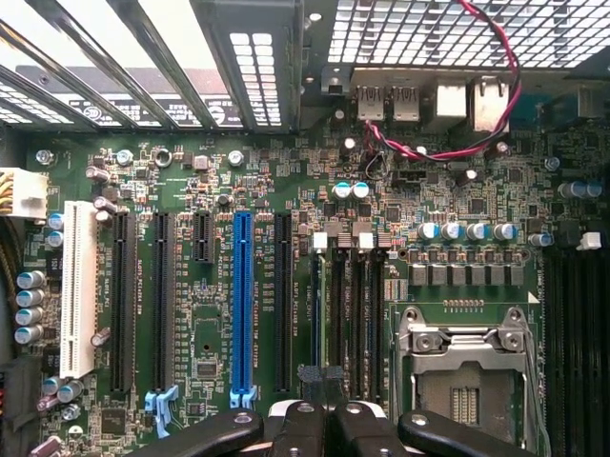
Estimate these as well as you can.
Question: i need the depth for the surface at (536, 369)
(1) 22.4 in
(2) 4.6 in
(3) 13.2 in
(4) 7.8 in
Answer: 4

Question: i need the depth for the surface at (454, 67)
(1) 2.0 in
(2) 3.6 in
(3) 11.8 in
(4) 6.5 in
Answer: 4

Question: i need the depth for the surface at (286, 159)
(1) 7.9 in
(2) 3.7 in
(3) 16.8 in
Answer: 1

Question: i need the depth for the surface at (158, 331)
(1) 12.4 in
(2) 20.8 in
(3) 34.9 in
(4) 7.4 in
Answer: 4

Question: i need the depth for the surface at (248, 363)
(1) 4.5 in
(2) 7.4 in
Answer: 2

